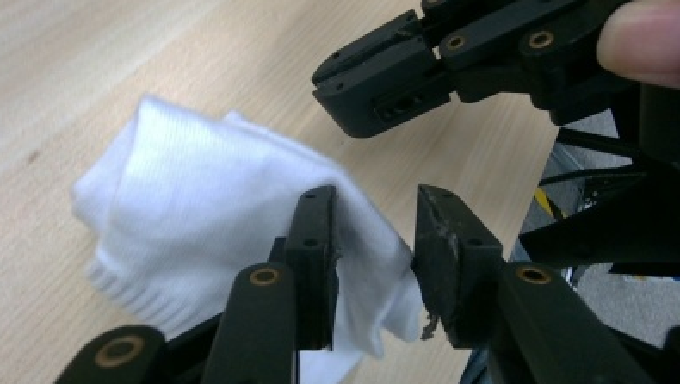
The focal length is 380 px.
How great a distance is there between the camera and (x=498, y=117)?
0.23 m

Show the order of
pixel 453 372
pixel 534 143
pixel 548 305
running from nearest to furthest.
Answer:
pixel 548 305 < pixel 453 372 < pixel 534 143

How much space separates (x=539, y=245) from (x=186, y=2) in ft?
1.44

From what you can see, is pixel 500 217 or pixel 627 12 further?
pixel 500 217

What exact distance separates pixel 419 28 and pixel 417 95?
0.02 m

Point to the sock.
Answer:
(205, 216)

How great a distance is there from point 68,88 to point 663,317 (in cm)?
163.2

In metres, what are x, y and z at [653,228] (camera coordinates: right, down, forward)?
(0.285, 0.033, 0.332)

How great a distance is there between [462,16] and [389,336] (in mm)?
132

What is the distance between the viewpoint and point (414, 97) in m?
0.12

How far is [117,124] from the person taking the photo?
134 millimetres

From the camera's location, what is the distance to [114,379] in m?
0.05

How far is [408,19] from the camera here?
12.1 centimetres

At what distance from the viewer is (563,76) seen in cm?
9.5

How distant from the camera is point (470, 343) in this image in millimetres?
74

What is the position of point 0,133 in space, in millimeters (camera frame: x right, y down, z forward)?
(-107, -19, 119)

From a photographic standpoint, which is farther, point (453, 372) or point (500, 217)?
point (500, 217)

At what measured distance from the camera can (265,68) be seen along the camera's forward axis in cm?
16.4
